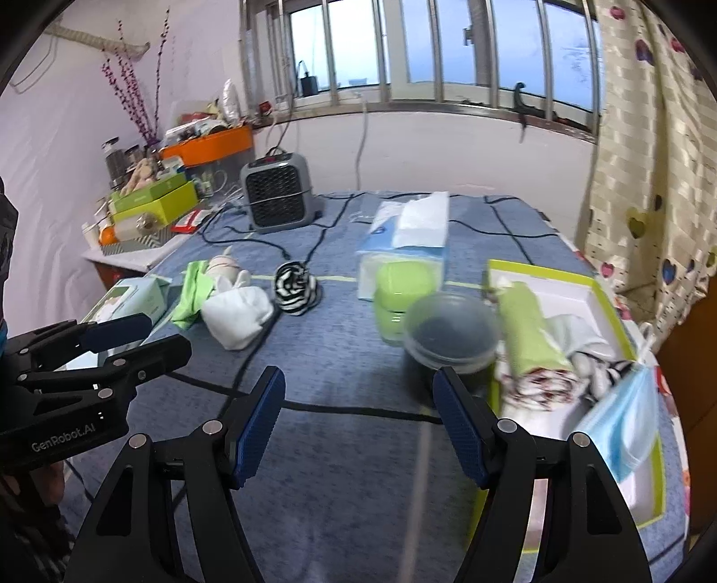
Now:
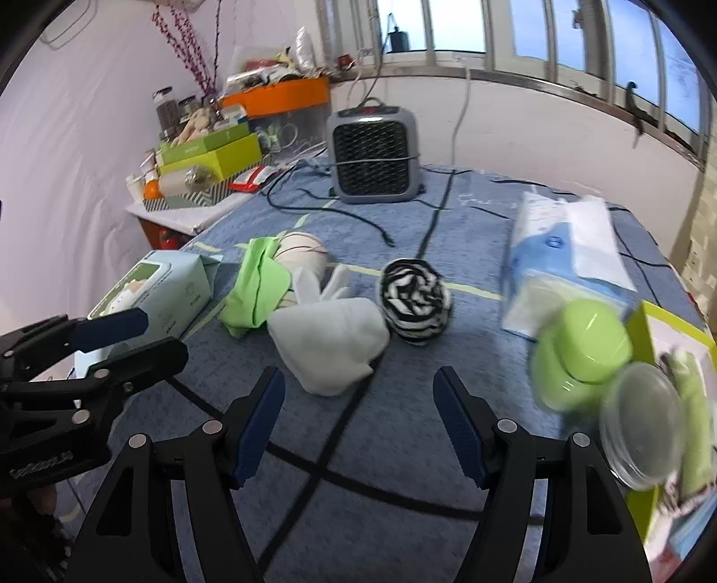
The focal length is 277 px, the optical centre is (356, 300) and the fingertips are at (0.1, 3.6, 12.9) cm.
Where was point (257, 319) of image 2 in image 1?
[195, 309]
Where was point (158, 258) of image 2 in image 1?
[127, 283]
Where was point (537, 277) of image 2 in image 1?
[363, 255]
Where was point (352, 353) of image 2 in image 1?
[249, 318]
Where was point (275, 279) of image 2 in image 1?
[205, 284]
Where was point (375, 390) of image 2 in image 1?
[268, 343]
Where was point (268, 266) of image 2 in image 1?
[200, 278]
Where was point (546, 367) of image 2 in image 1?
[380, 313]
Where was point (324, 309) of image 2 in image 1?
[231, 294]
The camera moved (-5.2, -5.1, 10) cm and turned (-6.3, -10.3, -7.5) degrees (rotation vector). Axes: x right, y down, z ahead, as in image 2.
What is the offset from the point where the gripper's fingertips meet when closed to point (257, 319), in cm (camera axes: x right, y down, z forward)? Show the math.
Same point in image 1: (195, 309)
Lens distortion: large, but it has little effect on this depth
Without the rotation = (195, 309) rotated by (6.3, 10.3, 7.5) degrees = (257, 263)
Shift in y = 263 - 319 = -56 px
Pixels from centre = 263 - 300 = -37 px
Depth = (focal length * move down - pixels from centre * move ahead) / shift = (277 * (-5.1) - (-37) * 10) / (-56) = (-1412.7 - (-370)) / (-56) = -1042.7 / (-56) = 18.6 cm
Right of the camera ~ -6.9 cm
Down from the camera ~ 1.3 cm
From the fingertips = (right, down, depth) - fingertips = (-6.9, 1.3, 18.6) - (0.1, 3.6, 12.9) = (-7.0, -2.3, 5.7) cm
Is that point where the fingertips would close? no
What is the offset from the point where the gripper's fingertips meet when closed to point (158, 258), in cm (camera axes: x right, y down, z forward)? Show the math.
Same point in image 1: (127, 283)
Lens distortion: too large to triangulate
Depth by eye ~ 21.5 cm
Right of the camera ~ -19.1 cm
Down from the camera ~ -4.1 cm
From the fingertips = (right, down, depth) - fingertips = (-19.1, -4.1, 21.5) - (0.1, 3.6, 12.9) = (-19.2, -7.7, 8.6) cm
Is that point where the fingertips would close? no
